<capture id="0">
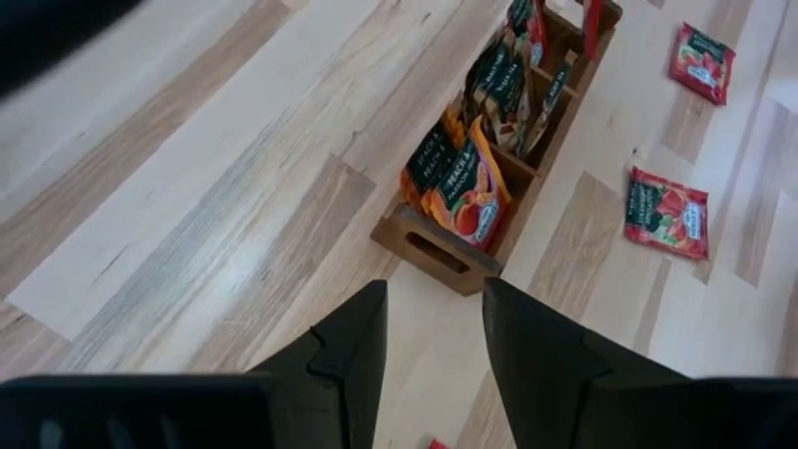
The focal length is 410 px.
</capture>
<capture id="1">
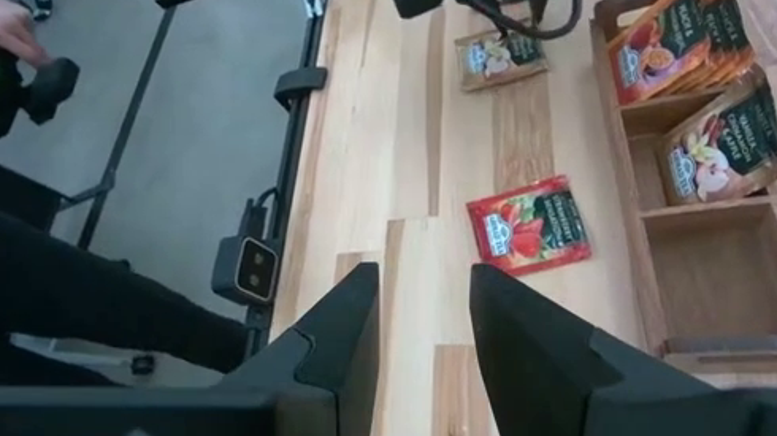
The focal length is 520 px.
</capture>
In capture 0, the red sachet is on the right.
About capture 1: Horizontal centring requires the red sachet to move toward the left.
